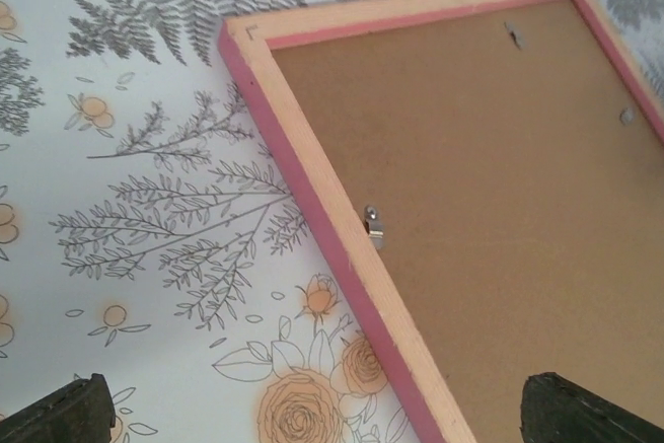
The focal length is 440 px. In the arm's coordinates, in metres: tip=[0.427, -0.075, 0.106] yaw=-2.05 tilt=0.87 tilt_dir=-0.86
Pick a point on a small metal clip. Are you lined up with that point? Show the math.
Small metal clip: pixel (374, 225)
Spot straight below the gripper: (222, 402)
Gap right in the image ≈ 0.070 m
Gap up in the image ≈ 0.082 m
Image right, in the arm's axes = (cos(yaw), sin(yaw)) = (cos(-2.05), sin(-2.05)) = (-0.461, -0.887)
Image up, in the arm's axes = (-sin(yaw), cos(yaw)) = (0.887, -0.461)
Move = gap right · image right + gap up · image up = 0.070 · (-0.461, -0.887) + 0.082 · (0.887, -0.461) = (0.040, -0.100) m
New position = tip + move = (0.427, -0.075) + (0.040, -0.100) = (0.467, -0.175) m
Length of the move = √(0.040² + (-0.100)²) = 0.108 m
Lined up (within 0.02 m)? 0.108 ≥ 0.02, so no
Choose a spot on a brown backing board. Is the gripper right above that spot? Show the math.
Brown backing board: pixel (559, 263)
Spot straight below the gripper: (222, 402)
Gap right in the image ≈ 0.200 m
Gap up in the image ≈ 0.078 m
Image right, in the arm's axes = (cos(yaw), sin(yaw)) = (cos(-2.05), sin(-2.05)) = (-0.461, -0.887)
Image up, in the arm's axes = (-sin(yaw), cos(yaw)) = (0.887, -0.461)
Move = gap right · image right + gap up · image up = 0.200 · (-0.461, -0.887) + 0.078 · (0.887, -0.461) = (-0.023, -0.213) m
New position = tip + move = (0.427, -0.075) + (-0.023, -0.213) = (0.404, -0.288) m
Length of the move = √((-0.023)² + (-0.213)²) = 0.214 m
Lined up (within 0.02 m)? 0.214 ≥ 0.02, so no
